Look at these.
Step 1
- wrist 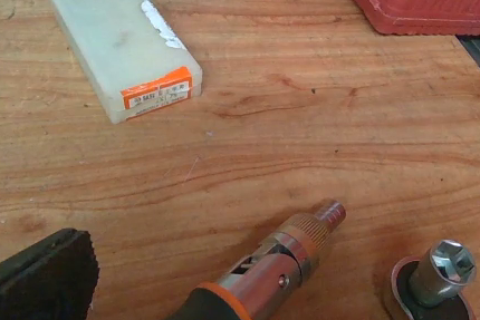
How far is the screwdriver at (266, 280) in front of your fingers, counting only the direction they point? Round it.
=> 0.03m
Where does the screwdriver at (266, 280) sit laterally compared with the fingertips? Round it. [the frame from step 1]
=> 0.01m to the left
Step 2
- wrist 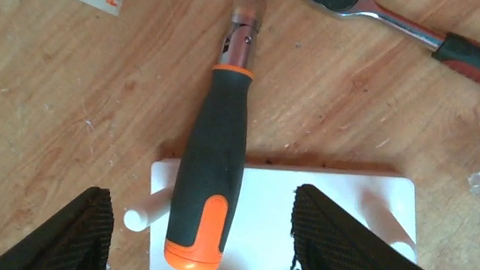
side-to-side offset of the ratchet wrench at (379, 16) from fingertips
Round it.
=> 0.10m to the right
